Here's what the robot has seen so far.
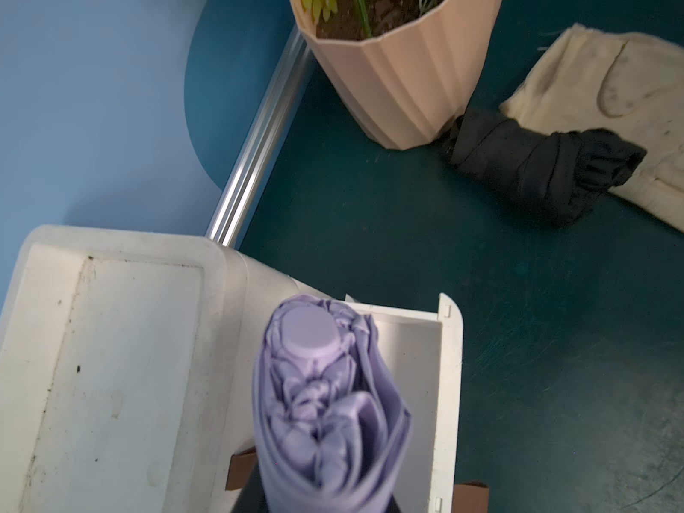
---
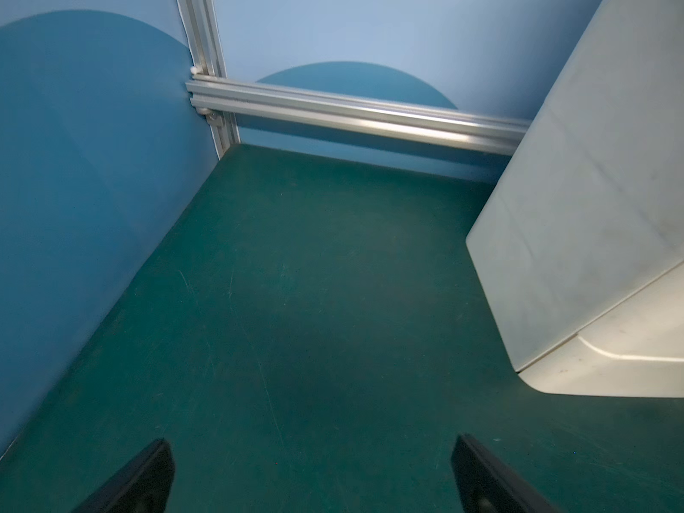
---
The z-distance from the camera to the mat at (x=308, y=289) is 0.311 m.
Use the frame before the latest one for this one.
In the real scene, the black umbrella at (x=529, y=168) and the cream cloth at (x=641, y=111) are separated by 0.116 m, point to point.
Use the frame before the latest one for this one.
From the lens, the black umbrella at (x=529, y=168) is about 0.320 m away.
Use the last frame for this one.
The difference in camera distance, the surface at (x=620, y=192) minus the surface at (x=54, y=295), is -0.062 m.
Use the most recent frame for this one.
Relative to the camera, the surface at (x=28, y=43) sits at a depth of 0.221 m.
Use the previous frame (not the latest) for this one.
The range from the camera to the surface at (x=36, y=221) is 0.254 m.
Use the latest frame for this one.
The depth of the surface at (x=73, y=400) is 0.226 m.
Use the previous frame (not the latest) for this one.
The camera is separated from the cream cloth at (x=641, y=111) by 0.325 m.
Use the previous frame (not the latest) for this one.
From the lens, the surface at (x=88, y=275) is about 0.222 m away.
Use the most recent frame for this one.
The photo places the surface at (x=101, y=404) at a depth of 0.226 m.
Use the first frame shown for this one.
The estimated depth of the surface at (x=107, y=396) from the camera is 0.189 m.
